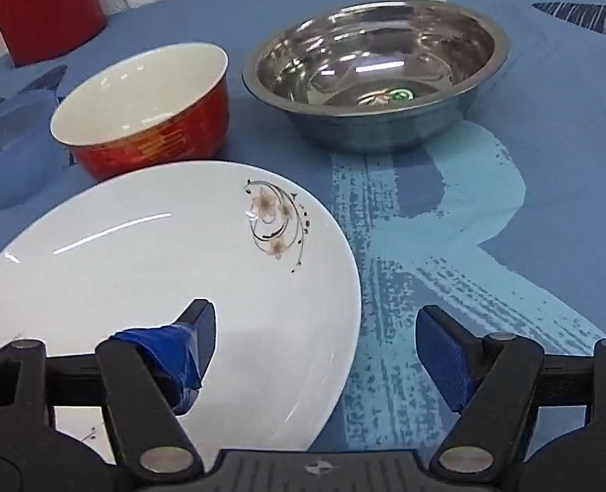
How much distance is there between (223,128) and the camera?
0.888 feet

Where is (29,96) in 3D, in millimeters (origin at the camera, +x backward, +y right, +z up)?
(-346, -215, 111)

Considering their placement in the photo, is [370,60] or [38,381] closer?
[38,381]

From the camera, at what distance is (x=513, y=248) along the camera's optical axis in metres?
0.204

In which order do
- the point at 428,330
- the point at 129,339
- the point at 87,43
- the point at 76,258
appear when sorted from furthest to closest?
the point at 87,43 → the point at 76,258 → the point at 428,330 → the point at 129,339

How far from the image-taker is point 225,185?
0.230 metres

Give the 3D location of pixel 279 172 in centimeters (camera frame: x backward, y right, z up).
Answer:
(-27.4, -1.3, 3.9)

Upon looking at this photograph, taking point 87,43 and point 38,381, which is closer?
point 38,381

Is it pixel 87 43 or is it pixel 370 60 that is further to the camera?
pixel 87 43

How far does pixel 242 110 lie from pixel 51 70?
314mm

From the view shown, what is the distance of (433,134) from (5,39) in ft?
1.839

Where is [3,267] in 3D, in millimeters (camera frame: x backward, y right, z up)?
(-217, -144, -14)

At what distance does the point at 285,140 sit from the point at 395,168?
2.86 inches

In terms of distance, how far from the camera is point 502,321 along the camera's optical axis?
0.181 m

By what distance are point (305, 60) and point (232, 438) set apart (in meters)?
0.228

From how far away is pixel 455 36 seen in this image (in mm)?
272

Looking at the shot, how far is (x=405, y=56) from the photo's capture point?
288mm

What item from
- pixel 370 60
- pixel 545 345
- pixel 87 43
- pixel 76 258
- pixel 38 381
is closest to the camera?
pixel 38 381

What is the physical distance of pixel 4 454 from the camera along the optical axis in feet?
0.179

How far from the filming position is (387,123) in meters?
0.231

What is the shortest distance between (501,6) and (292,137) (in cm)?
24.2

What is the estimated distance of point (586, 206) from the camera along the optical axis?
0.688 ft

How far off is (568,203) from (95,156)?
0.755 feet
